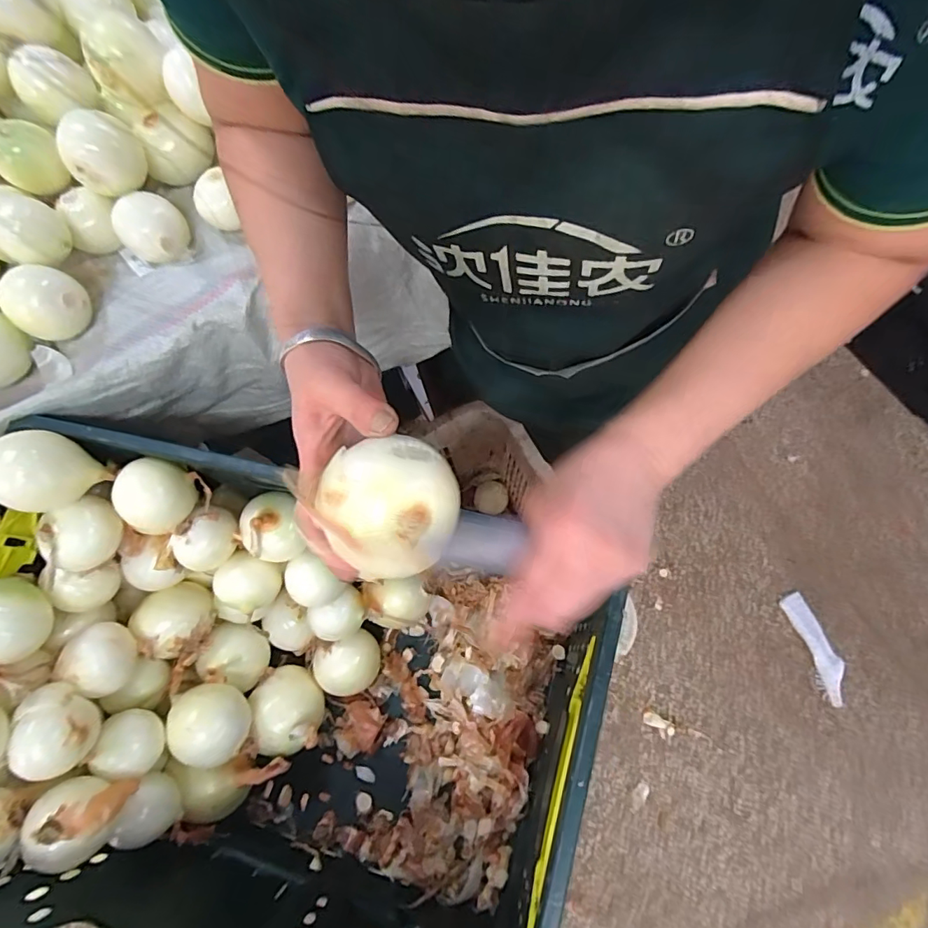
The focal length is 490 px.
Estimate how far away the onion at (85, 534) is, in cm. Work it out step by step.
Edge pixels: (41, 554), (118, 517)
Real span ≈ 8.5 cm
Span in the image = sqrt((118 - 41)^2 + (554 - 517)^2) = 85 px
Depth = focal length * real span / span in the image = 490 * 8.5 / 85 = 49.0 cm
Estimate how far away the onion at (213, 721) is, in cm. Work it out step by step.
Edge pixels: (165, 723), (251, 723)
Real span ≈ 9.7 cm
Span in the image = 251 - 165 = 86 px
Depth = focal length * real span / span in the image = 490 * 9.7 / 86 = 55.3 cm
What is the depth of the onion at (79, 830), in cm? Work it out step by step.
Edge pixels: (24, 865), (138, 781)
Real span ≈ 13.0 cm
Span in the image = sqrt((138 - 24)^2 + (865 - 781)^2) = 142 px
Depth = focal length * real span / span in the image = 490 * 13.0 / 142 = 44.9 cm
